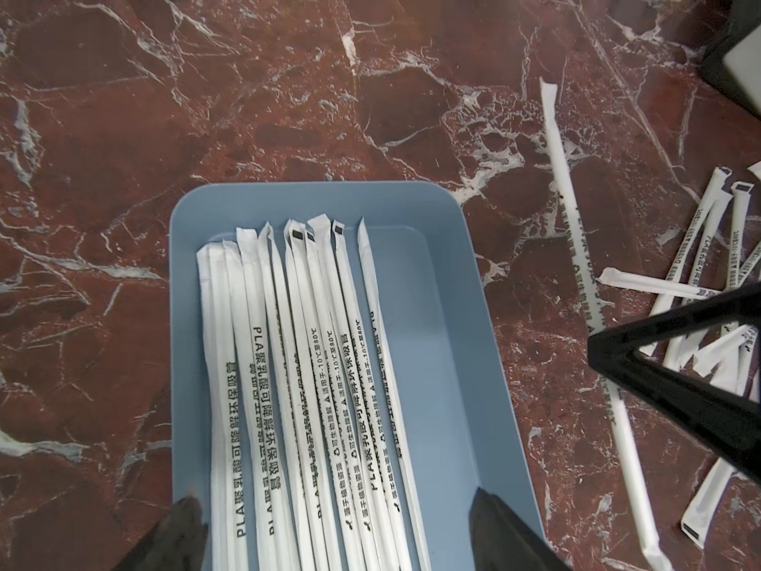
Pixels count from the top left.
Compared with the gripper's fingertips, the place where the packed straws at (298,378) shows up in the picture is higher.
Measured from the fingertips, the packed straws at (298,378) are 4.9 in away.
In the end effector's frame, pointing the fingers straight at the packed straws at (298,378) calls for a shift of 0.9 in left and 1.8 in down.
